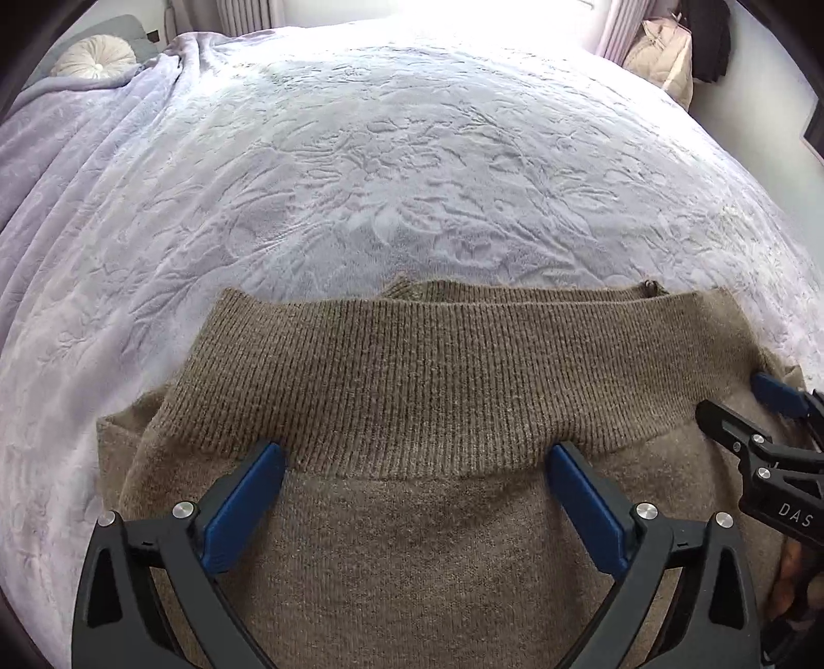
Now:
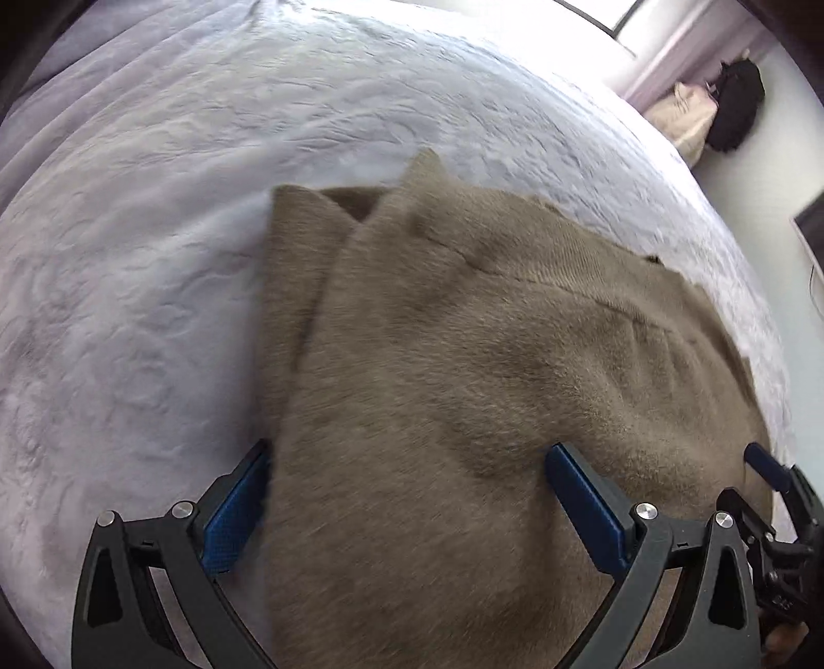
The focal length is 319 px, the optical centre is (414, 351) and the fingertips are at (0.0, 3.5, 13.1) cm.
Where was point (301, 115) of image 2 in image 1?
[157, 252]
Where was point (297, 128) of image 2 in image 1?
[148, 280]
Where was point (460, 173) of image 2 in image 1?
[284, 283]
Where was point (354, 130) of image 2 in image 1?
[187, 266]
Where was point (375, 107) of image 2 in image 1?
[222, 209]
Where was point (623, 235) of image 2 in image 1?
[602, 261]
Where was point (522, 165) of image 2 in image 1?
[410, 214]
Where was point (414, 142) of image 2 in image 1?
[252, 250]
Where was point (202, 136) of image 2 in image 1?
[83, 316]
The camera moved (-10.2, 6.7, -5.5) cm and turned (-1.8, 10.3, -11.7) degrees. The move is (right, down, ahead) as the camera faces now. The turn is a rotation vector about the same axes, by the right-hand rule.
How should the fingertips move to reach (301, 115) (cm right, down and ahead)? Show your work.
Same point in image 1: (157, 252)
Lens distortion: too large to triangulate
Depth ≈ 17.2 cm
Right of the camera ≈ -8.2 cm
Down from the camera ≈ -17.0 cm
From the fingertips = (right, down, depth) - fingertips = (-8.2, -17.0, 17.2) - (0.0, 3.5, 13.1) = (-8.2, -20.5, 4.1) cm
Between the fingers? no
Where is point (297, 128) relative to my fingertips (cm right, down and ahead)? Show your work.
Same point in image 1: (148, 280)
Lens distortion: too large to triangulate
Depth ≈ 16.4 cm
Right of the camera ≈ -7.8 cm
Down from the camera ≈ -14.9 cm
From the fingertips = (right, down, depth) - fingertips = (-7.8, -14.9, 16.4) - (0.0, 3.5, 13.1) = (-7.8, -18.4, 3.3) cm
Between the fingers? no
